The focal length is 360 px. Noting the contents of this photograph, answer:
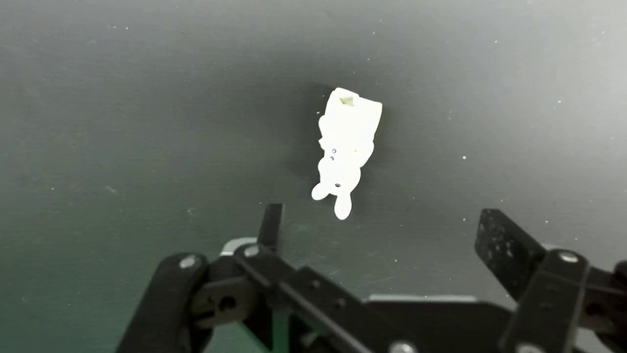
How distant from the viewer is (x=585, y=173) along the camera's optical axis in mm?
289

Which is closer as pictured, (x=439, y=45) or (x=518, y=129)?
(x=439, y=45)

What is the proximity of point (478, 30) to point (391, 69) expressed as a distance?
62mm

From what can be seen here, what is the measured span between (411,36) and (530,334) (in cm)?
21.7

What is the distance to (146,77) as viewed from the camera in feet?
0.88

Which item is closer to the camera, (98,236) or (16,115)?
(16,115)

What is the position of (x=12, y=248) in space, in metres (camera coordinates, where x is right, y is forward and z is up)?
(-0.298, 0.353, -0.069)

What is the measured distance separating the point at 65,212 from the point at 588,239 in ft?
1.54

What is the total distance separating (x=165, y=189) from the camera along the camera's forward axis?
0.31 meters

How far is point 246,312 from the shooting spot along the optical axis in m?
0.12

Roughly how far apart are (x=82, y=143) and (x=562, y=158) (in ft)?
1.27

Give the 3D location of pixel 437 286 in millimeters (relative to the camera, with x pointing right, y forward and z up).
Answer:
(119, 351, -106)

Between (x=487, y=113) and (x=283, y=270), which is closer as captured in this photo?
(x=283, y=270)

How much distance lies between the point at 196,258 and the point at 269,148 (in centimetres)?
18.8

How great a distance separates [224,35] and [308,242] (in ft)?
0.62

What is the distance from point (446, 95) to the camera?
0.868 ft

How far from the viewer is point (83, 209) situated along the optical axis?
1.072 ft

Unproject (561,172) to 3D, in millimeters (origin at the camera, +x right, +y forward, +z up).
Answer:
(197, 289, 5)

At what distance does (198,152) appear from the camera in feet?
0.97

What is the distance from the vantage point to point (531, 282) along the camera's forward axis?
0.10 meters

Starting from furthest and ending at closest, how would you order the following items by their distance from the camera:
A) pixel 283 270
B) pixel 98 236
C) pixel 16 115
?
1. pixel 98 236
2. pixel 16 115
3. pixel 283 270

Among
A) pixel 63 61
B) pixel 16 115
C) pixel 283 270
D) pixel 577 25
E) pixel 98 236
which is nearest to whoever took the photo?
pixel 283 270

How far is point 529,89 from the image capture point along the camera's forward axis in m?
0.26
